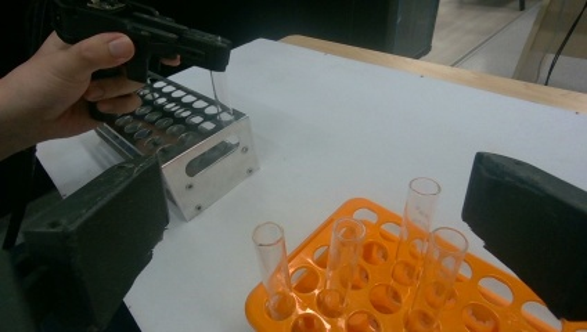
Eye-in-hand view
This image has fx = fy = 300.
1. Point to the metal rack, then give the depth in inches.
(208, 148), 11.2 inches
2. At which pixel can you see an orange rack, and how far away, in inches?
(360, 305), 6.9 inches
